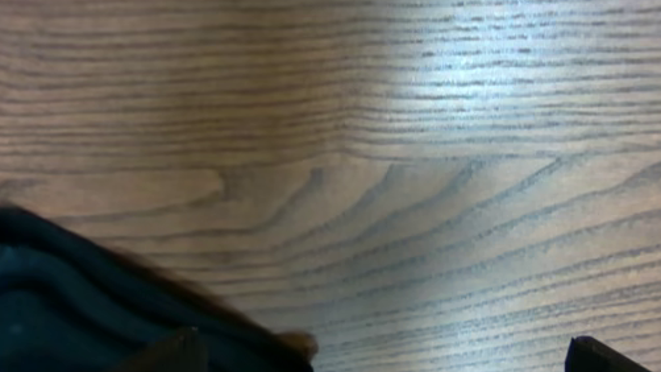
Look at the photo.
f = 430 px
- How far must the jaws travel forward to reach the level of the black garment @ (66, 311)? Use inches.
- 2.4 in
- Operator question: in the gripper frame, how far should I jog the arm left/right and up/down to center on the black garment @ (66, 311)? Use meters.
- Left: 0.129 m and down: 0.043 m
